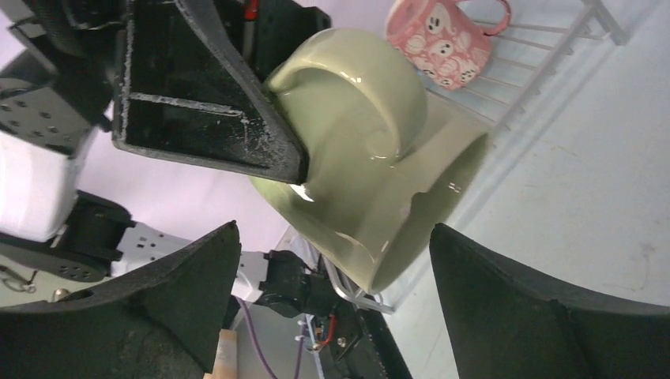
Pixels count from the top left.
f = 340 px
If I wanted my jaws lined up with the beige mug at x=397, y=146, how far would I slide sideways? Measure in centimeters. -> 2.0 cm to the right
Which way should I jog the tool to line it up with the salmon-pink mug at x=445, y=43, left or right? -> right
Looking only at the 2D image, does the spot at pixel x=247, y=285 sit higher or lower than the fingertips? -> lower
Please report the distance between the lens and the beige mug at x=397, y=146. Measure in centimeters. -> roughly 10.4 cm
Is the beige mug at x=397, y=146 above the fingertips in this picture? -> yes
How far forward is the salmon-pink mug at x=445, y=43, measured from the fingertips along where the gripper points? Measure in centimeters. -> roughly 31.9 cm
